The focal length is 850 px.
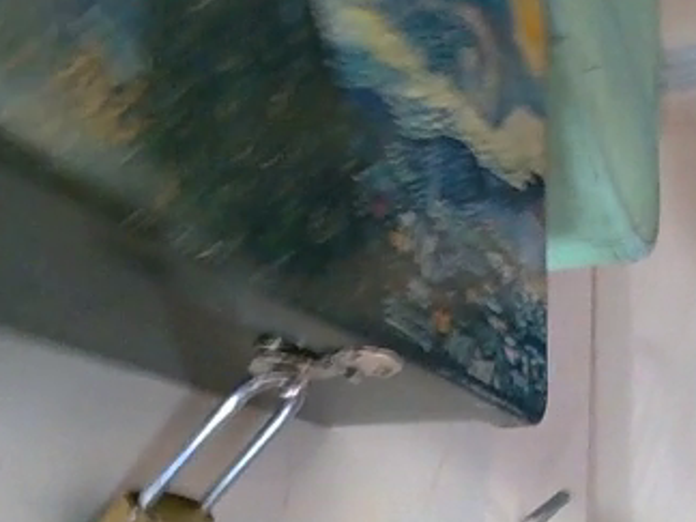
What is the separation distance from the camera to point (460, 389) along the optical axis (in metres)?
0.230

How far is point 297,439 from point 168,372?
0.083 m

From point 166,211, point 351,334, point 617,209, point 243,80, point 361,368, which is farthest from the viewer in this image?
point 617,209

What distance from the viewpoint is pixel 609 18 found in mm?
459

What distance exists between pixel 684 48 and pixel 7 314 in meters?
0.813

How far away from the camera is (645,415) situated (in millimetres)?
754

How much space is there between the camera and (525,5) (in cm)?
31.8

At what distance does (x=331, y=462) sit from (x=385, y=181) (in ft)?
0.531

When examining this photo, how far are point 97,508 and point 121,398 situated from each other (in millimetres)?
30

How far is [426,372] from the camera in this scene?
0.695ft

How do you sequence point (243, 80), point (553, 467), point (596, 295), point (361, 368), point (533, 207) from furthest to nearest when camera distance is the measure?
point (596, 295) > point (553, 467) > point (533, 207) > point (361, 368) > point (243, 80)

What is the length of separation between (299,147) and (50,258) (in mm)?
51

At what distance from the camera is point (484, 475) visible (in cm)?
47.1

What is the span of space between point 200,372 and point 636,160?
0.331 metres

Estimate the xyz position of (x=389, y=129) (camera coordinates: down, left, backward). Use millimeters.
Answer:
(-31, -10, -205)

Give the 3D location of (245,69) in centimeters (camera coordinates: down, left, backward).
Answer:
(-3.3, 1.8, -15.5)

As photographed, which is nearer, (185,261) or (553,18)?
(185,261)

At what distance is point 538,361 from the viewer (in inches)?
11.42

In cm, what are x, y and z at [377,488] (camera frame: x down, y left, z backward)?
(9.8, -1.3, -35.7)

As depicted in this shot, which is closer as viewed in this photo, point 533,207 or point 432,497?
point 533,207

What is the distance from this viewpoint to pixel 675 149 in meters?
0.852

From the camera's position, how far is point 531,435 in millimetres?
556

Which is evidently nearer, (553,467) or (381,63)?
(381,63)
